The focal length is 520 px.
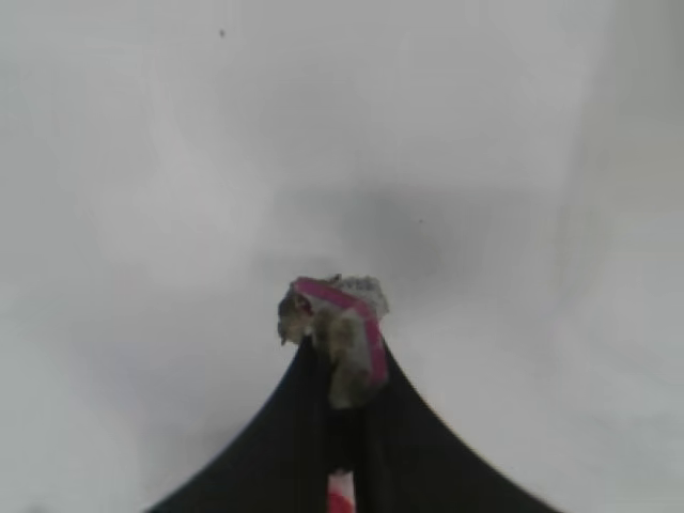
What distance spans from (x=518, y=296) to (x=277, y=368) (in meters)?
0.07

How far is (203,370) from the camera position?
14.4cm

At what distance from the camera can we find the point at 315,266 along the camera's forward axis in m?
0.14

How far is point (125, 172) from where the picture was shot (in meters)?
0.13

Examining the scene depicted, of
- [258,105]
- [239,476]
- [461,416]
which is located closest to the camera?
[239,476]

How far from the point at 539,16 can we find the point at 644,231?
63mm

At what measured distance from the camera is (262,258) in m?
0.14

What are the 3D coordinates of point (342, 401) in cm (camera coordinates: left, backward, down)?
(0.0, -9.8, 3.1)

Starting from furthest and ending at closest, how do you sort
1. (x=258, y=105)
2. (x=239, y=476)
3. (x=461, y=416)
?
(x=461, y=416), (x=258, y=105), (x=239, y=476)

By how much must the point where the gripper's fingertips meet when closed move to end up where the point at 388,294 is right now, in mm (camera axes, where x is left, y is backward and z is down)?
(-13, -21, -10)

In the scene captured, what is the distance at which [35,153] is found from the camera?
0.421 ft

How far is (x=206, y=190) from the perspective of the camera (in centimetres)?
13.3

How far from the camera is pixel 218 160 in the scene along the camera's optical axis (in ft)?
0.43

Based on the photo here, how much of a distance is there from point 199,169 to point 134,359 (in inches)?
2.17

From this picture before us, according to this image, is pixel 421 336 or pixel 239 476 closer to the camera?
pixel 239 476

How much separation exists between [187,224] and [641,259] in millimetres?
121

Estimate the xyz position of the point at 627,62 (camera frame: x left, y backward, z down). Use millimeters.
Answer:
(-70, -130, -43)

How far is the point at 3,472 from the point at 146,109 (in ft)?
0.37

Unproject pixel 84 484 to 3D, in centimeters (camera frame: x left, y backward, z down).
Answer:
(7.4, -15.1, 7.1)

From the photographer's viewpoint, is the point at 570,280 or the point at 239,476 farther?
the point at 570,280

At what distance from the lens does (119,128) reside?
128 mm

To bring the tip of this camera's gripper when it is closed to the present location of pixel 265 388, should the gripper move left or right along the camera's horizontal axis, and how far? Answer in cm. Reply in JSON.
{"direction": "left", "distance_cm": 2.1}

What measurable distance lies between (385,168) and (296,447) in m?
0.08

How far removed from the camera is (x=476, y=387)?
0.491 ft

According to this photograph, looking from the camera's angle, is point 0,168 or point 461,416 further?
point 461,416

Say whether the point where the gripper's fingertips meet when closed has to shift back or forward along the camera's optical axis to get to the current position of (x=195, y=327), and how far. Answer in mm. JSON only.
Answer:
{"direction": "forward", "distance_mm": 20}

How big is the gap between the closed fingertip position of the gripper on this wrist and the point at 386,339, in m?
0.03
